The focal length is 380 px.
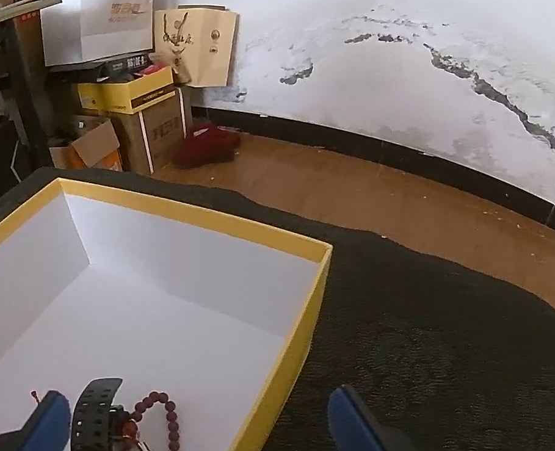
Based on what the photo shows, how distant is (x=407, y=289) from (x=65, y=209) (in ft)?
1.097

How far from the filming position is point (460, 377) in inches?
10.87

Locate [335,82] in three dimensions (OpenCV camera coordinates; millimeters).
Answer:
(249, -575, 1421)

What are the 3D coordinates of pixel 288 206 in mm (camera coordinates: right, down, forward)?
(37, -63, 1252)

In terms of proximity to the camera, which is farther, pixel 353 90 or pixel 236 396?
pixel 353 90

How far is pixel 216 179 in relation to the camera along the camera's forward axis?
136.7 centimetres

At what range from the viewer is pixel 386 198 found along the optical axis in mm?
1332

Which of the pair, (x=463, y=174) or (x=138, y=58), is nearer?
(x=138, y=58)

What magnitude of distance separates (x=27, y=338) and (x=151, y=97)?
1.116 m

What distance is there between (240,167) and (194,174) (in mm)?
182

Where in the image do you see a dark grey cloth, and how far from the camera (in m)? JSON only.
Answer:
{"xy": [474, 359], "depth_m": 0.292}

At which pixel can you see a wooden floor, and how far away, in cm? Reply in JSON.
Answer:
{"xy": [383, 182], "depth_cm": 141.9}

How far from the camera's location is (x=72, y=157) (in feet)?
3.351

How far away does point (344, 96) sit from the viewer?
4.715 ft

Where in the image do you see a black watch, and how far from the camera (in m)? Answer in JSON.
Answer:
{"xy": [95, 445], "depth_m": 0.156}

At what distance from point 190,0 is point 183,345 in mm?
1565

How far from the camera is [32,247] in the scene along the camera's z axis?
0.890ft

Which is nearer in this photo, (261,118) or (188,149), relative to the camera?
(188,149)

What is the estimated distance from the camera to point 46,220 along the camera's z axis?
281mm

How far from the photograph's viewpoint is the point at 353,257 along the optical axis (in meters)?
0.386
